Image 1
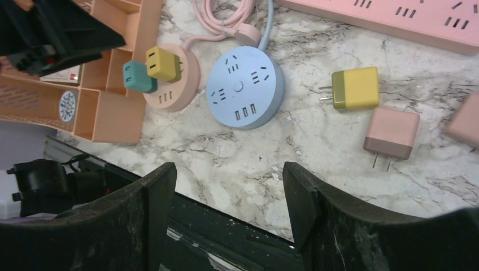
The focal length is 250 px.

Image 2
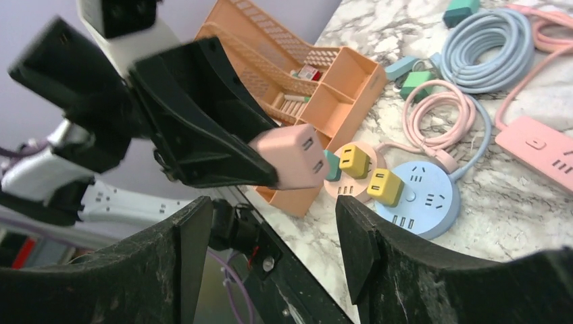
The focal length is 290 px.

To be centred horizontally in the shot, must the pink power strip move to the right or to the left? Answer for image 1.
Left
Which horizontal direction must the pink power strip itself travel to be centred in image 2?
Left
